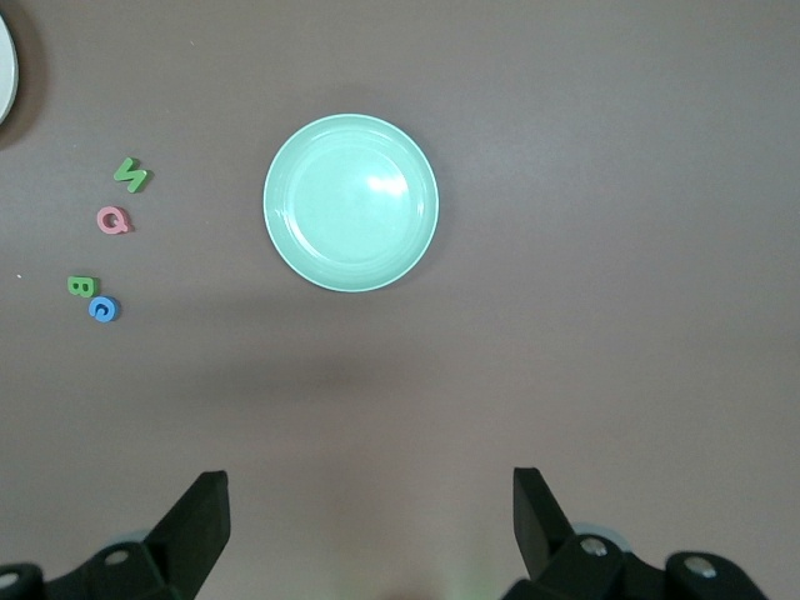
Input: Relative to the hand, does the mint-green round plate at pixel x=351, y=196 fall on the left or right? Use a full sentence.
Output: Relative to the gripper, the mint-green round plate is on the left.
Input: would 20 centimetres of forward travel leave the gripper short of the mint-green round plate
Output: Yes
